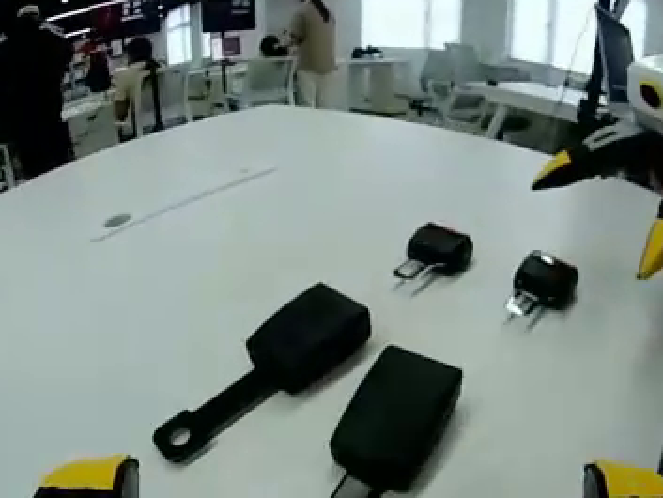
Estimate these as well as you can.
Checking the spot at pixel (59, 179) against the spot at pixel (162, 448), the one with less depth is the spot at pixel (162, 448).
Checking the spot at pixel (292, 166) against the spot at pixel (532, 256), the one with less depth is the spot at pixel (532, 256).
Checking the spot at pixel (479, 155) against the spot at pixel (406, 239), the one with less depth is the spot at pixel (406, 239).
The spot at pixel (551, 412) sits 20.5 cm from the camera.
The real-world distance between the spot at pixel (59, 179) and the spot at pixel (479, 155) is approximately 80.7 cm.
